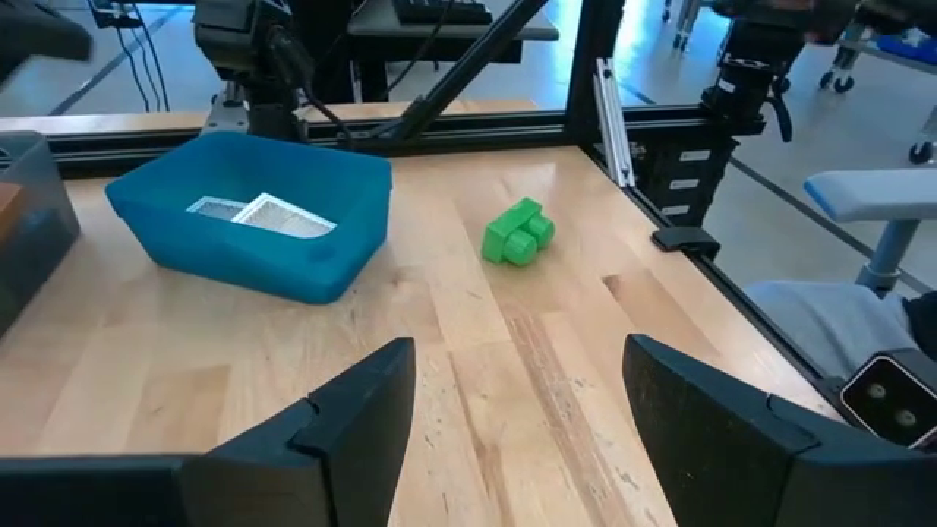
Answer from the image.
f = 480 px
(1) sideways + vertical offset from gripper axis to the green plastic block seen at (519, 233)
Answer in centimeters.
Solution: 2.7 cm to the right, 5.1 cm down
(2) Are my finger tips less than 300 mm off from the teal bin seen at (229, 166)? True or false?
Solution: false
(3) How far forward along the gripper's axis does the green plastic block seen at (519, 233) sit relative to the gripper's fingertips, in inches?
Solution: 11.0 in
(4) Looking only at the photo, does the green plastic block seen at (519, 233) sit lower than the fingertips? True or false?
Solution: false
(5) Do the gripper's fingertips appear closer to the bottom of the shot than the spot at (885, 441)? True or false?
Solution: false
